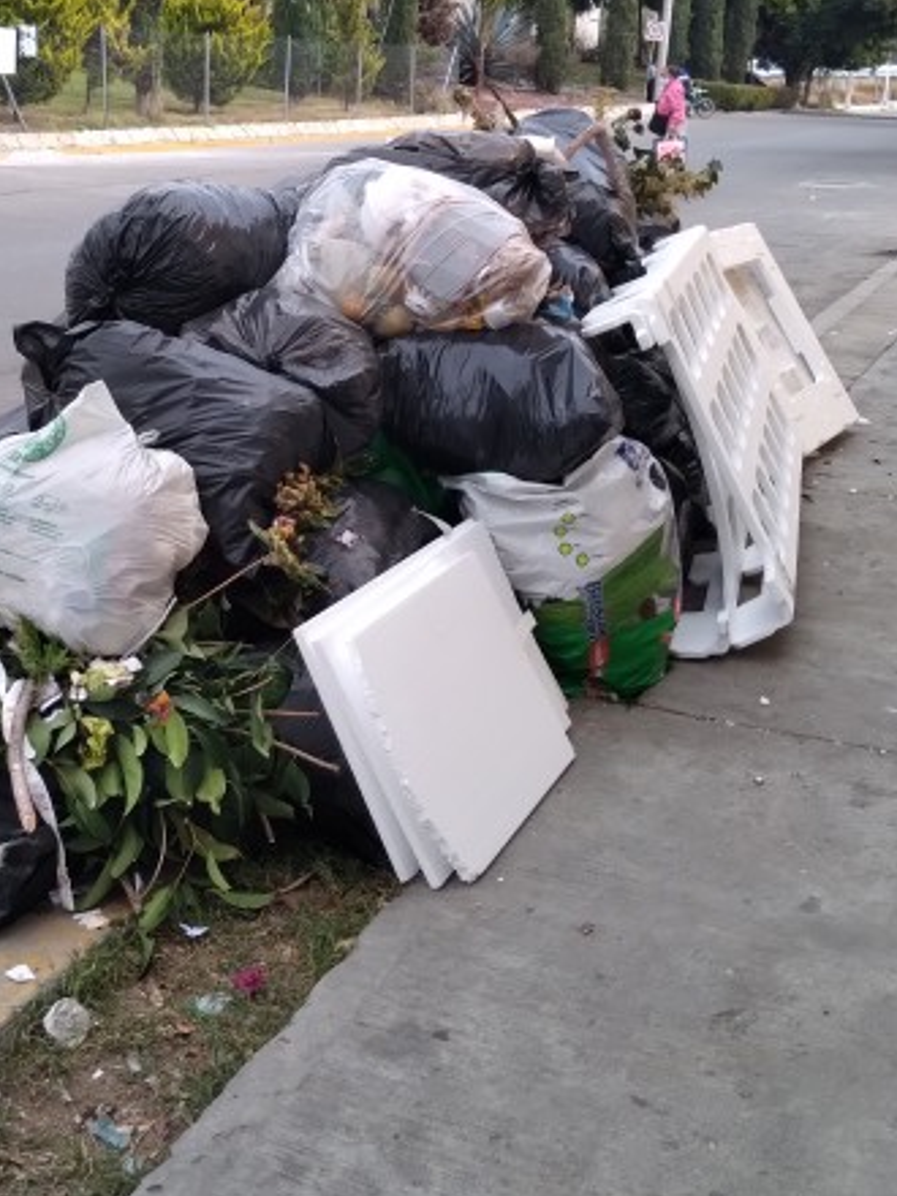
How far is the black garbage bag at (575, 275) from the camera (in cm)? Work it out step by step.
Edge pixels: (577, 245), (577, 317)
Real size: about 21.1 cm
Size in the image = 317 - 245 = 72 px
Focal length: about 1740 px
Distance = focal length * real size / size in the image = 1740 * 21.1 / 72 = 509.9 cm
